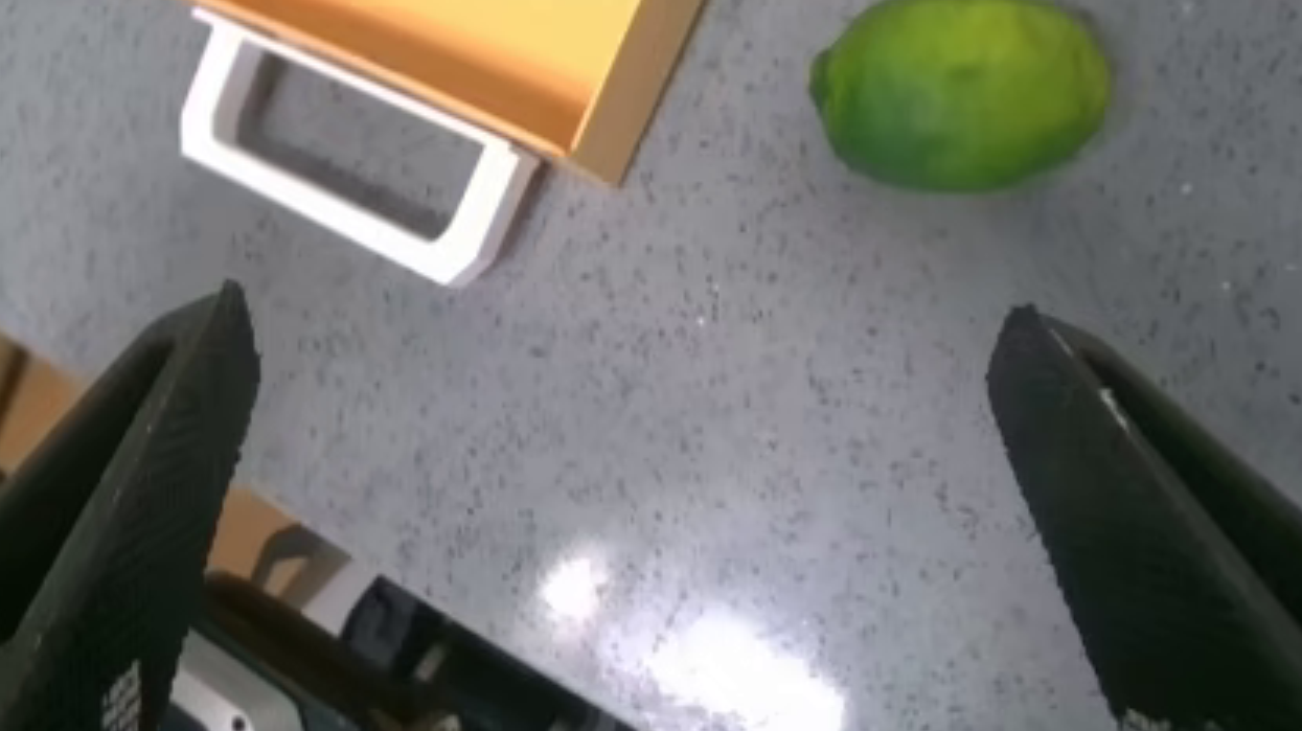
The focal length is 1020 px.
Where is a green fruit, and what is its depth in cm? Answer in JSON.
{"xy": [961, 83], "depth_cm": 29.2}
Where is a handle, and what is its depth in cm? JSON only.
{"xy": [450, 258], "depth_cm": 37.0}
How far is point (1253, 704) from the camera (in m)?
0.07
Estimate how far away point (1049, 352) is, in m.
0.11
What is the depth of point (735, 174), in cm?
37.1
